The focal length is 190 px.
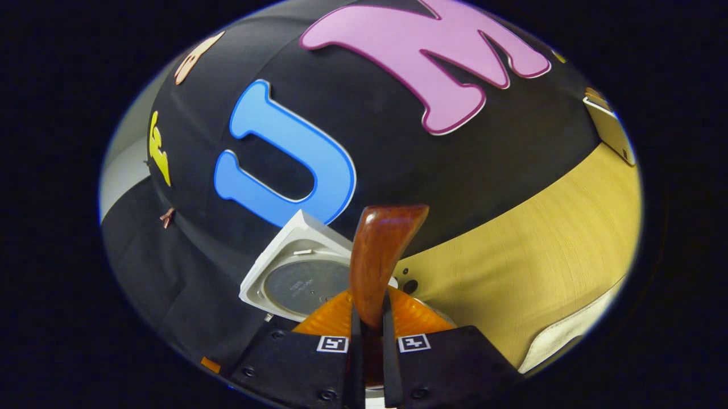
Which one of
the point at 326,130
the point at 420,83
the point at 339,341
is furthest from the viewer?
the point at 326,130

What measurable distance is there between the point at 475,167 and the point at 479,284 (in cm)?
30.4

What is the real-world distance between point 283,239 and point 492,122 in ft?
1.320

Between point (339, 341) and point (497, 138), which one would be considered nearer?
point (339, 341)

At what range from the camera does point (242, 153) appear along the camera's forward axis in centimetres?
31.1

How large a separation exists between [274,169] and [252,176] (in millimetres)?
66

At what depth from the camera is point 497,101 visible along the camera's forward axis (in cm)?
21.0

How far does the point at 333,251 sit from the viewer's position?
8.72 inches

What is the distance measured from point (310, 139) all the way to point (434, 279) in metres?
0.499

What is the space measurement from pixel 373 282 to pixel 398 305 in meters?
0.037

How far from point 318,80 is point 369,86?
0.089m

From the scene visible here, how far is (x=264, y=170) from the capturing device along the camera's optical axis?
1.114 ft

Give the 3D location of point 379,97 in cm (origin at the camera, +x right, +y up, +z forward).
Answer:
(2.2, 20.7, 24.6)

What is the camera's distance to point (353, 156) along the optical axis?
0.312 m

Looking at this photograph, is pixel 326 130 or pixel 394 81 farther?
pixel 326 130

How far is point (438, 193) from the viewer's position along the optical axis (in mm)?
351

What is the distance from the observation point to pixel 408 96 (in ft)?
0.783

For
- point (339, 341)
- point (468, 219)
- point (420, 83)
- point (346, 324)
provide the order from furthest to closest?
point (468, 219)
point (420, 83)
point (346, 324)
point (339, 341)

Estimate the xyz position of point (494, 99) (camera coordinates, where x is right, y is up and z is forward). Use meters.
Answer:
(0.235, 0.226, 0.208)

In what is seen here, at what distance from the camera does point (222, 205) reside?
0.410 meters

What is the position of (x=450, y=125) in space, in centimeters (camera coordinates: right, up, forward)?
(14.7, 16.3, 26.0)

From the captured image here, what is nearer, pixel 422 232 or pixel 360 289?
pixel 360 289

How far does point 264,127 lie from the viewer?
271 millimetres
